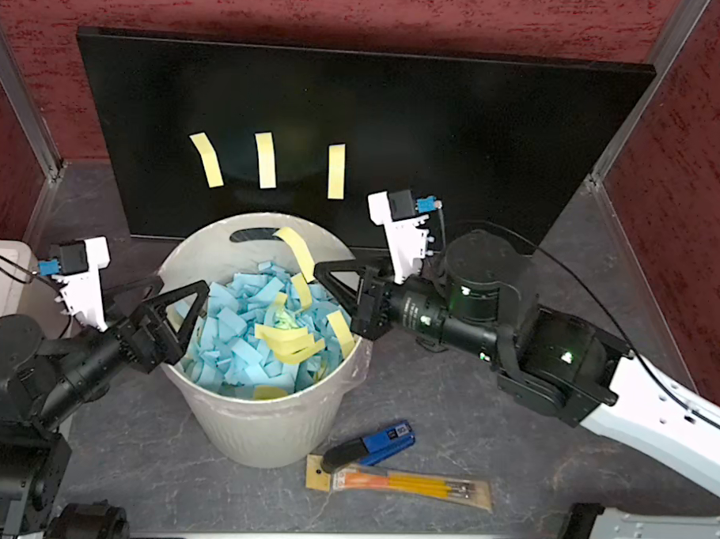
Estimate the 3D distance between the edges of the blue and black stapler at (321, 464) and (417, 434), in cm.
15.1
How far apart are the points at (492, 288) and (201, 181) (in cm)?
40.1
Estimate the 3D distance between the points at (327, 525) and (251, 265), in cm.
37.5
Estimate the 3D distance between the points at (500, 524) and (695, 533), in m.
0.299
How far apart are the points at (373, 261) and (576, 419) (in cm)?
22.2
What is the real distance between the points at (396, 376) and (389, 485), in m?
0.176
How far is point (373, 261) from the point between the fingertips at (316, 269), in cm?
7.9
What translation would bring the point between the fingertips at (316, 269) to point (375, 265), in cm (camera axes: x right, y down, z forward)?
5.6, -1.0, -6.3
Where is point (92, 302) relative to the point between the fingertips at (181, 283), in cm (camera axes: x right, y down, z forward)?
-6.8, 0.8, -8.7
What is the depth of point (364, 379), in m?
0.674
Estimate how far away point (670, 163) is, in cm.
104.6
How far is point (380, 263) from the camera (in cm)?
57.2
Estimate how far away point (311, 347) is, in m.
0.711
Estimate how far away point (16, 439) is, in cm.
50.0
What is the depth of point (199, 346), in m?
0.752
